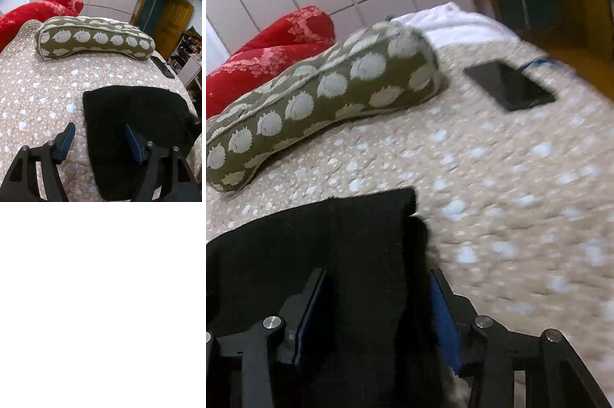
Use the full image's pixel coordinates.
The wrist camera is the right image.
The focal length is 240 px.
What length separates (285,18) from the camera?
2.595 feet

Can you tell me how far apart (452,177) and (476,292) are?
0.10 meters

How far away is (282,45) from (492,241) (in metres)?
1.15

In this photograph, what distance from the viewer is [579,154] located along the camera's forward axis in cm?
16.3

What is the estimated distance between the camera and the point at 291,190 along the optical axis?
0.864ft

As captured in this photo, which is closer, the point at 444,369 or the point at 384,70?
the point at 444,369

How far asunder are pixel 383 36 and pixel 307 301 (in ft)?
0.94

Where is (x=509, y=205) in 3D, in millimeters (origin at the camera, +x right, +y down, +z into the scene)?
(70, 1, 161)

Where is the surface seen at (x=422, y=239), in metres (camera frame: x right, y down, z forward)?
(0.008, 0.024, 0.164)

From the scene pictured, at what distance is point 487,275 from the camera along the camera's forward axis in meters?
0.14

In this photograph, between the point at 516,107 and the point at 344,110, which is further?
the point at 344,110

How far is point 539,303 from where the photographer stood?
4.49 inches

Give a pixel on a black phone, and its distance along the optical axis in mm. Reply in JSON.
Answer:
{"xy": [509, 85], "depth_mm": 272}

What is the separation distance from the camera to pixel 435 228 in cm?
17.1

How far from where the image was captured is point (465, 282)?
0.452ft

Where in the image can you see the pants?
(357, 289)

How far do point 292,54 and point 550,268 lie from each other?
1032 millimetres

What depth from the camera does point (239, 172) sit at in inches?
11.73

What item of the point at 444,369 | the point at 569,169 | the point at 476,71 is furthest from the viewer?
the point at 476,71
